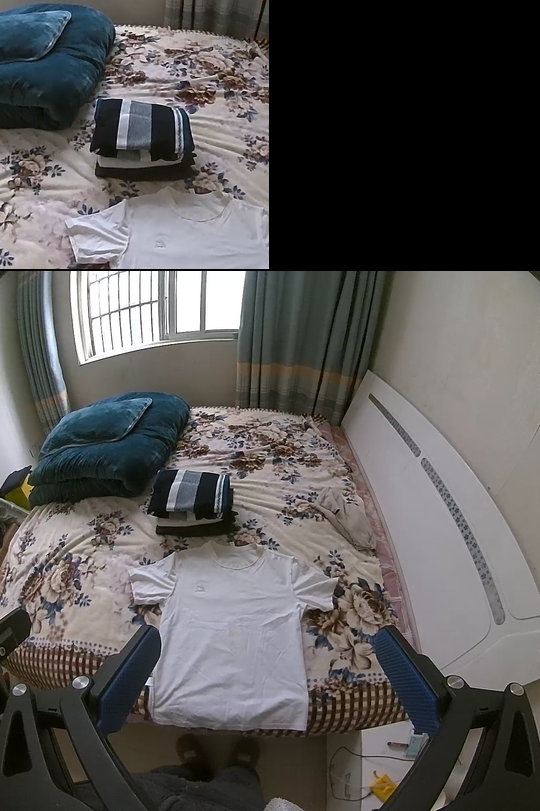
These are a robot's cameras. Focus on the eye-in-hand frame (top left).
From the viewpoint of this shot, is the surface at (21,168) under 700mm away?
Nope
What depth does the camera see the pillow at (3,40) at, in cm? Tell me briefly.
The range from the camera to the pillow at (3,40) is 113.5cm.
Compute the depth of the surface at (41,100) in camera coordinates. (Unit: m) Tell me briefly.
Seen from the camera, the surface at (41,100) lies at a depth of 0.975m.
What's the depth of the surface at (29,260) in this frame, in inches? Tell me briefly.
The depth of the surface at (29,260) is 28.5in.
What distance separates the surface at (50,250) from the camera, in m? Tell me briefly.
From where the picture was taken, the surface at (50,250) is about 0.749m away.
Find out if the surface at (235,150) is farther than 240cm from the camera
Nope
